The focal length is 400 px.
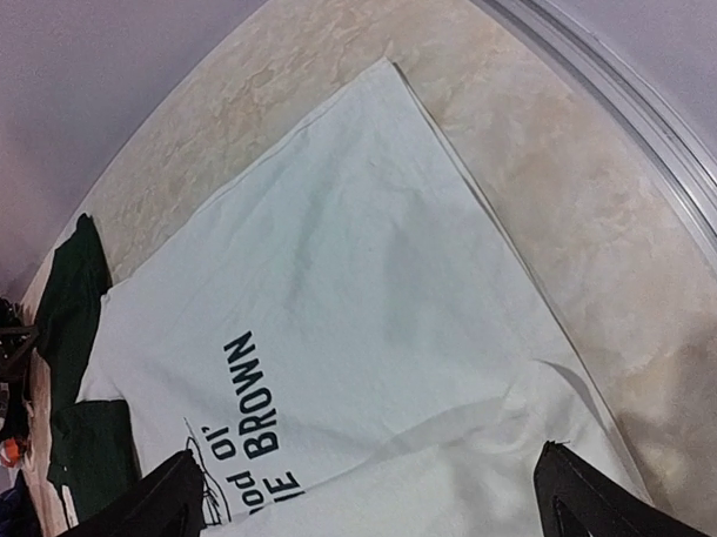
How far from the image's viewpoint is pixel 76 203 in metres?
0.543

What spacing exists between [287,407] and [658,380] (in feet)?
0.713

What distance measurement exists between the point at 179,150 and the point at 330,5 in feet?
0.719

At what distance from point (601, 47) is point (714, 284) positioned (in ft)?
0.671

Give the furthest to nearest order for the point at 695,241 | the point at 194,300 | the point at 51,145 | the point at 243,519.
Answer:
the point at 51,145 → the point at 194,300 → the point at 243,519 → the point at 695,241

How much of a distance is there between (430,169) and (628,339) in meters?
0.149

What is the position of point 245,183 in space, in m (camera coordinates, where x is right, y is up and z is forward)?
(-0.093, 0.069, 0.316)

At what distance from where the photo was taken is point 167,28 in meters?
0.392

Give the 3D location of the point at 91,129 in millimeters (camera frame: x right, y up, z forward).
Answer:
(-376, 195, 454)

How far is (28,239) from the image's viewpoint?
546 millimetres

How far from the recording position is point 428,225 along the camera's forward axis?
23.1 cm

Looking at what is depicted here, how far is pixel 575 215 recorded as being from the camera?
191mm

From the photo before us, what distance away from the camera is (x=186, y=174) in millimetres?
372

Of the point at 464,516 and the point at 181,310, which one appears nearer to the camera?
the point at 464,516

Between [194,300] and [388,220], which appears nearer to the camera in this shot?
[388,220]

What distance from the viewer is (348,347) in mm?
236

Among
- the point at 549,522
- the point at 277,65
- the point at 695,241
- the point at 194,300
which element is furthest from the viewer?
the point at 277,65

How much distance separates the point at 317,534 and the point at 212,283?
8.01 inches

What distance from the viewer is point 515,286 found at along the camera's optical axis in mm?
198

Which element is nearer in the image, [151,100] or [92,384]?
[92,384]

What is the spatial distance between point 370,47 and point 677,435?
0.335m

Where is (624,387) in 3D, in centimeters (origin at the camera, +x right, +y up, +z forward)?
(12.9, -5.8, 15.9)

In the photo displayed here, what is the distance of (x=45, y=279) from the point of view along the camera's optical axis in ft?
1.815
